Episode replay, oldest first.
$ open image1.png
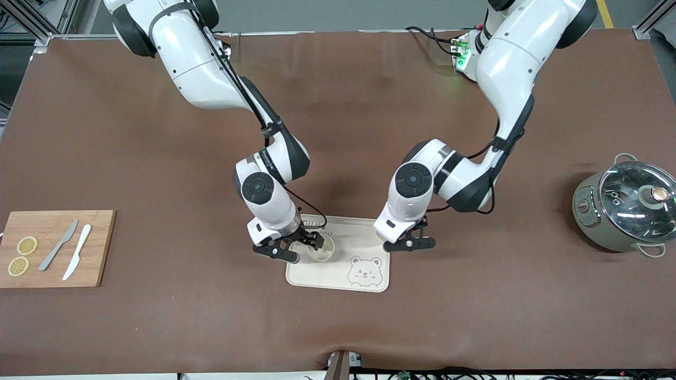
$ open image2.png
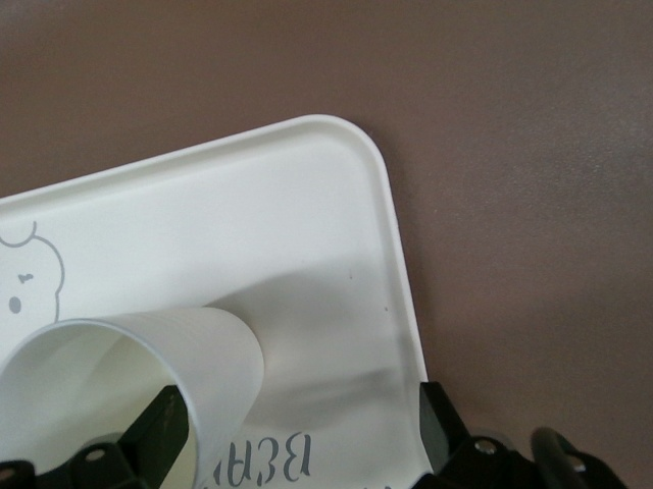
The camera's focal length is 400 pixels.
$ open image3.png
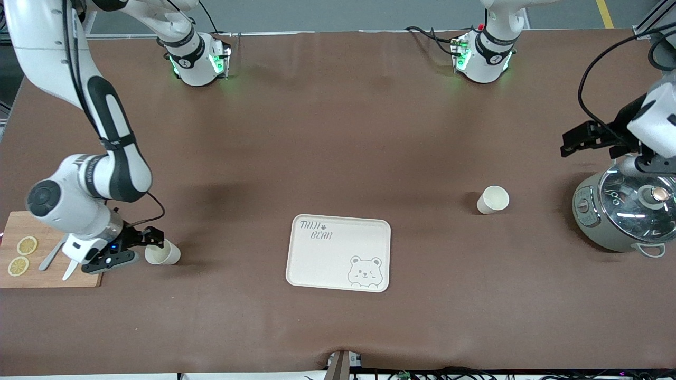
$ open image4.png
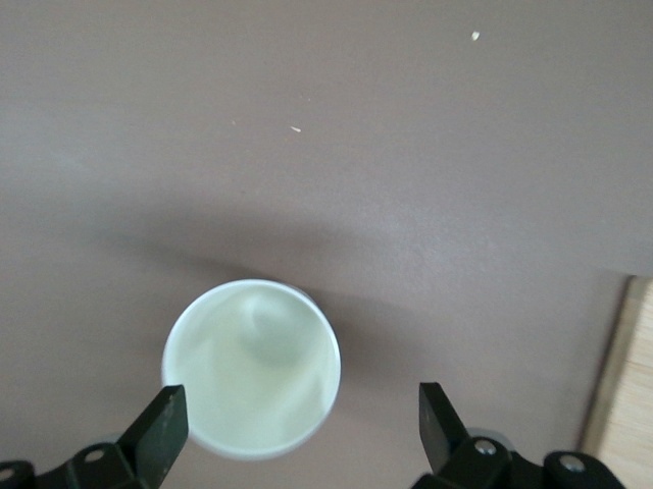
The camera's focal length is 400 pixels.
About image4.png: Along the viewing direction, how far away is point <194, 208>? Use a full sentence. The distance from the camera to point <194, 208> is 23.9 cm.
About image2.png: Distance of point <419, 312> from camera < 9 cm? No
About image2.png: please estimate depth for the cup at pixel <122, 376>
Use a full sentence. Relative to the camera, the cup at pixel <122, 376> sits at a depth of 16.5 cm.
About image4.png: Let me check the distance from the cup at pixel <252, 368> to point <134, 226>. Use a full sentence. The real-world distance between the cup at pixel <252, 368> and point <134, 226> is approximately 11.2 cm.
